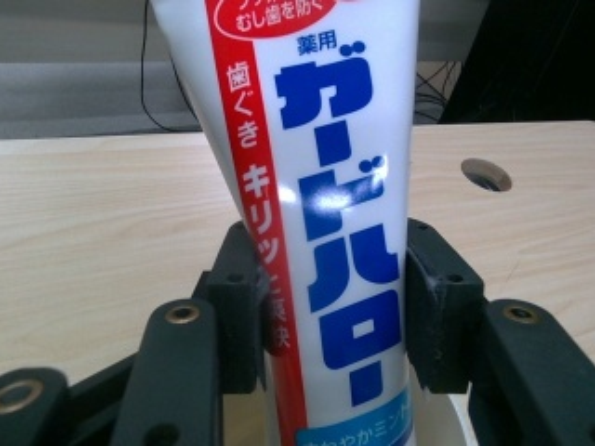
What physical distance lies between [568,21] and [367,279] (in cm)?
140.5

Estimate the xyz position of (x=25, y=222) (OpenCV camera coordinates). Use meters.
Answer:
(-0.173, -0.001, 0.252)

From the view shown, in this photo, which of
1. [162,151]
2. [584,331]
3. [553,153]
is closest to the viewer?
[584,331]

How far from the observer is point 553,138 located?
0.452m

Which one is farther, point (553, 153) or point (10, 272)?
point (553, 153)

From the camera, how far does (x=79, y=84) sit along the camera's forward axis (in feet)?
3.849

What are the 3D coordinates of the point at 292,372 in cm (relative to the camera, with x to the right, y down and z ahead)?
(-0.1, 3.2, 8.5)

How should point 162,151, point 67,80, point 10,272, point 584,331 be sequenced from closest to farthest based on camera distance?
point 10,272
point 584,331
point 162,151
point 67,80

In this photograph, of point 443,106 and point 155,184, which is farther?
point 443,106

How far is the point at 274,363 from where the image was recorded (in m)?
0.088

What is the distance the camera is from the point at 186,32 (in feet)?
0.239

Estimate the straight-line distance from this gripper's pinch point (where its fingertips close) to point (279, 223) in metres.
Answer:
0.036

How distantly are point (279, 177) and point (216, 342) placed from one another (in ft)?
0.106

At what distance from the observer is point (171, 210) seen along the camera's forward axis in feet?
0.918

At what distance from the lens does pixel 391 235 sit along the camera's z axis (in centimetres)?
8.4

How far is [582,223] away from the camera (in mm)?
351

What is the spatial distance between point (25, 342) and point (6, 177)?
135 mm

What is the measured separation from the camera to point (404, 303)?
88mm

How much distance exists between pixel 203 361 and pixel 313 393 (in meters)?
0.035

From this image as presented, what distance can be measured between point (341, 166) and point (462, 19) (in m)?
1.564

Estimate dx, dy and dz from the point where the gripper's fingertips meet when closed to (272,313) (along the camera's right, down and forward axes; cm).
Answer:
(-1.3, 1.1, -3.0)

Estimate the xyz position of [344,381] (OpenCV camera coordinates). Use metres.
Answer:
(0.010, 0.034, 0.086)

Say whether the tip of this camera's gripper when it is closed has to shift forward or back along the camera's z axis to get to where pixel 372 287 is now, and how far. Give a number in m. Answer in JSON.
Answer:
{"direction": "back", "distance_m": 0.030}

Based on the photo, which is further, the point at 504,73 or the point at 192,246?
the point at 504,73

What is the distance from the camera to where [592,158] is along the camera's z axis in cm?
43.6

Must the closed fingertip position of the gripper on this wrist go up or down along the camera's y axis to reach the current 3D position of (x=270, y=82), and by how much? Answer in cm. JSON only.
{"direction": "up", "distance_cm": 3.3}

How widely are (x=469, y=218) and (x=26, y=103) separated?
1.312 m
